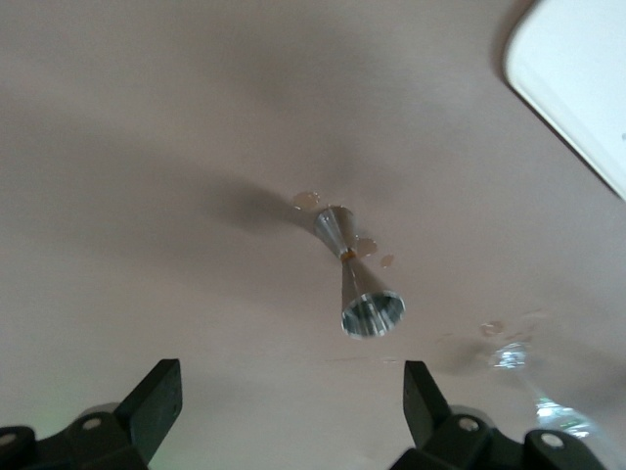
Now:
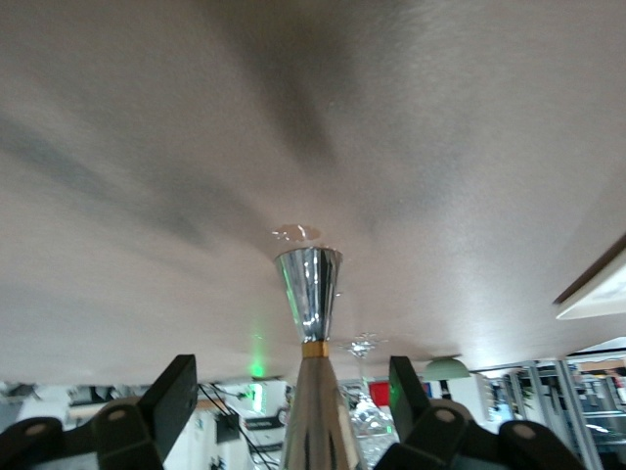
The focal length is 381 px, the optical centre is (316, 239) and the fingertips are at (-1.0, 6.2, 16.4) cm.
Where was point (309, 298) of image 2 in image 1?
[334, 233]
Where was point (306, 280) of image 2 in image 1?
[331, 228]
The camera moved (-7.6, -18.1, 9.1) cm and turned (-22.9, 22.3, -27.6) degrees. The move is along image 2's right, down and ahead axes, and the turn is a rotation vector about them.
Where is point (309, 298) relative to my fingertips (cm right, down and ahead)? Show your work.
Same point in image 1: (334, 233)
Lens distortion: small
Corrected for the turn = (334, 233) rotated by (22.9, -22.3, 27.6) degrees = (221, 42)
Shift in y = 42 - 298 = -256 px
Pixels from centre = 42 - 239 = -197 px
Depth = (focal length × move down - pixels from centre × move ahead) / shift = (381 × (-18.1) - (-197) × 9.1) / (-256) = (-6896.1 - (-1792.7)) / (-256) = -5103.4 / (-256) = 19.9 cm
Right of the camera = (x - centre x) × depth / focal length = (309 - 316) × 19.9 / 381 = -0.4 cm
Down from the camera = (y - centre y) × depth / focal length = (298 - 239) × 19.9 / 381 = 3.1 cm
From the fingertips = (right, down, depth) - fingertips = (-0.4, 3.1, 19.9) - (-1.0, 6.2, 16.4) = (0.6, -3.1, 3.5) cm
Between the fingers? no
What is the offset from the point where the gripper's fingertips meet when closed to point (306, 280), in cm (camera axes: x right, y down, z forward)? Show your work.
Same point in image 1: (331, 228)
Lens distortion: small
Corrected for the turn = (331, 228) rotated by (22.9, -22.3, 27.6) degrees = (220, 34)
Shift in y = 34 - 280 = -246 px
Pixels from centre = 34 - 239 = -205 px
Depth = (focal length × move down - pixels from centre × move ahead) / shift = (381 × (-18.1) - (-205) × 9.1) / (-246) = (-6896.1 - (-1865.5)) / (-246) = -5030.6 / (-246) = 20.4 cm
Right of the camera = (x - centre x) × depth / focal length = (306 - 316) × 20.4 / 381 = -0.5 cm
Down from the camera = (y - centre y) × depth / focal length = (280 - 239) × 20.4 / 381 = 2.2 cm
From the fingertips = (right, down, depth) - fingertips = (-0.5, 2.2, 20.4) - (-1.0, 6.2, 16.4) = (0.5, -4.0, 4.0) cm
Between the fingers? no
